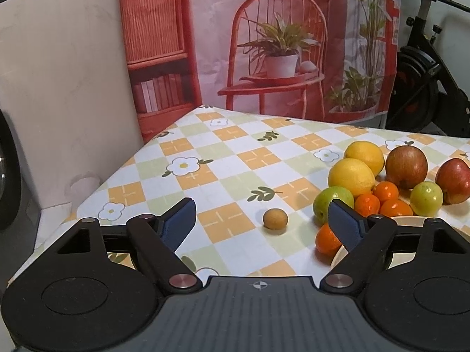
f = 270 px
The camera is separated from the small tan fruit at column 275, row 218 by 29 centimeters.
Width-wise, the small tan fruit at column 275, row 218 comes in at 3 centimeters.
